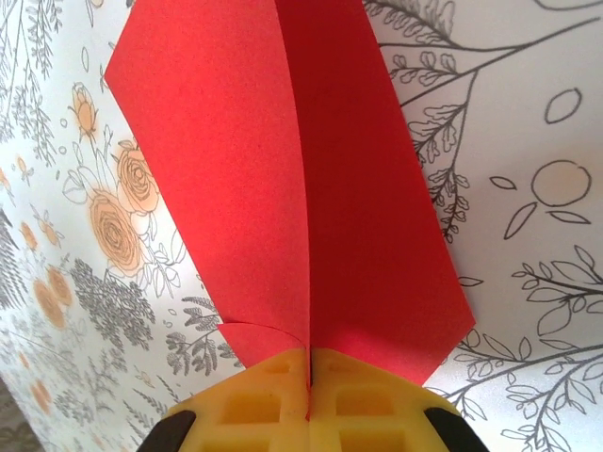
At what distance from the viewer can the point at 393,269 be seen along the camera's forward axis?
0.091 meters

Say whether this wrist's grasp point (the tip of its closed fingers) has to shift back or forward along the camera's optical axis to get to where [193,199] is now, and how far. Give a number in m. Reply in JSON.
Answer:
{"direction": "forward", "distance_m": 0.034}

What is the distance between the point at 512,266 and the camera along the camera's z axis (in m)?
0.077

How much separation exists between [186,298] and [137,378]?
10.0cm

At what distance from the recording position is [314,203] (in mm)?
97

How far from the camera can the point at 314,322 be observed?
0.358 ft

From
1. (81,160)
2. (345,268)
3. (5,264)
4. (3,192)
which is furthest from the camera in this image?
(5,264)

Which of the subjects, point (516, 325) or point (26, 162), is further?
point (26, 162)

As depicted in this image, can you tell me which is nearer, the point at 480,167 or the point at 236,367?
the point at 480,167

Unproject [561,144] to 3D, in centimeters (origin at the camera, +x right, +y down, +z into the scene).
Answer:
(4.6, -1.5, 6.6)

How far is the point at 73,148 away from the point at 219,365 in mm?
119

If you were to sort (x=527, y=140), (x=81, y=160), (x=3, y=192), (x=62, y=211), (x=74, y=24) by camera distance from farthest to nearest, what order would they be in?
(x=3, y=192) → (x=62, y=211) → (x=81, y=160) → (x=74, y=24) → (x=527, y=140)

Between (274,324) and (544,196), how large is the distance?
8.8 centimetres

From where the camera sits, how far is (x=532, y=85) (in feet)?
0.213

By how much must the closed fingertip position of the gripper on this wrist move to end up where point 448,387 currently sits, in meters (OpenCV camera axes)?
(0.037, 0.007, 0.003)

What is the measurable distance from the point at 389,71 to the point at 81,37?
0.403ft

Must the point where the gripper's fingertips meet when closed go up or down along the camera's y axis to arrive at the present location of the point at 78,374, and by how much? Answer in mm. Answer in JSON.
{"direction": "down", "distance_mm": 81}

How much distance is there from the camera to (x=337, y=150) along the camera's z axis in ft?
0.291

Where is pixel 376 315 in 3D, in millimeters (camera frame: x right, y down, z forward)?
(19, 24, 97)

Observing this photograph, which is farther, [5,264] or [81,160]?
[5,264]

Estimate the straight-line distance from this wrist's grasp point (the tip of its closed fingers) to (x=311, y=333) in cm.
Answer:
1.9

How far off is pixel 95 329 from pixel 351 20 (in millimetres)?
235

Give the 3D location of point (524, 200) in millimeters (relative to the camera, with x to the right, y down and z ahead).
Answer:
(43, -5, 72)

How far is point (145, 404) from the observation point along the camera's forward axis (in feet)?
0.738

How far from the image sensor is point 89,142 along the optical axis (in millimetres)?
158

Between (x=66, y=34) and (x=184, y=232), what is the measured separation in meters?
0.090

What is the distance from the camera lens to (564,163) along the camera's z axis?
6.6 centimetres
